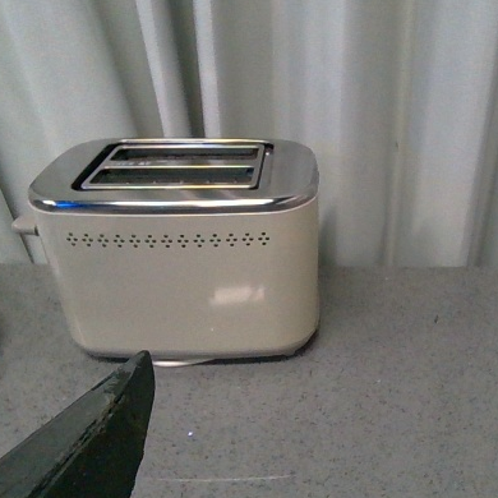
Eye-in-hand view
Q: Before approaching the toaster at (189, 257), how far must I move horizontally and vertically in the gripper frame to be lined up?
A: 11.1 cm to the left, 14.8 cm down
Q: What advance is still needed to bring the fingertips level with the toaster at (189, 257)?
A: 29.1 cm
